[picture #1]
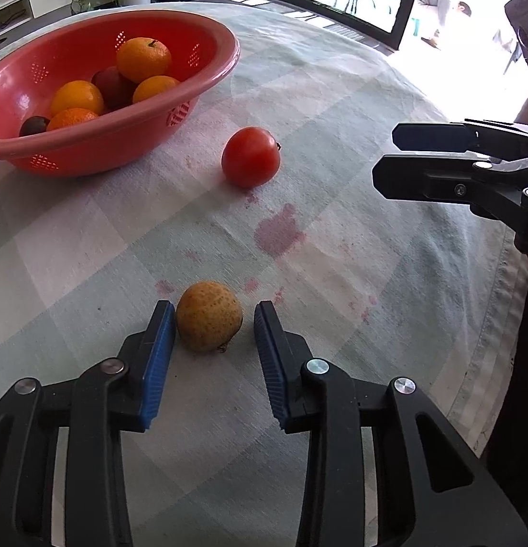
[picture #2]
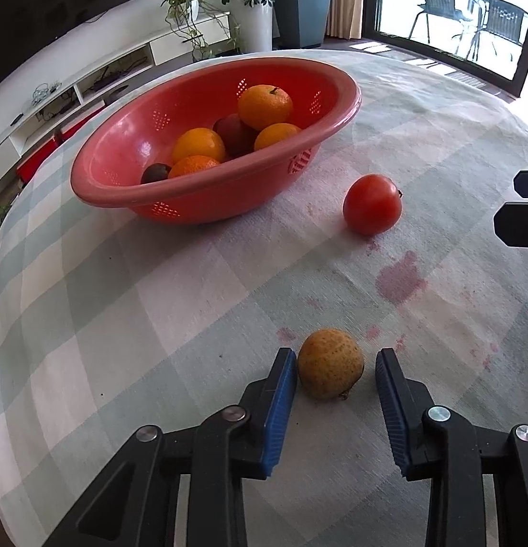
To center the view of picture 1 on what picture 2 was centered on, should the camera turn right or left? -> Left.
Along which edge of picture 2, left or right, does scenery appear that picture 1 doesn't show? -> Left.
